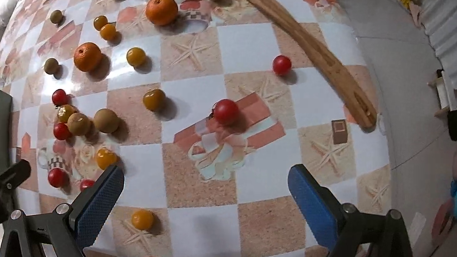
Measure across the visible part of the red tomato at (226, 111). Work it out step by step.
True size: about 2.4 cm
Edge pixels: (219, 124), (233, 100)
Apparent size = sqrt((233 - 219)^2 + (124 - 100)^2) = 28 px
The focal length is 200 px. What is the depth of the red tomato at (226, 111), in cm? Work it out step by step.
Depth = focal length * true size / apparent size = 200 * 2.4 / 28 = 17.1 cm
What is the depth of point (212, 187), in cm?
16.9
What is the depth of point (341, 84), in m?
0.17
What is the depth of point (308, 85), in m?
0.18
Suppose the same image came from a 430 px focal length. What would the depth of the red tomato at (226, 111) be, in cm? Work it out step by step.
Depth = focal length * true size / apparent size = 430 * 2.4 / 28 = 36.9 cm
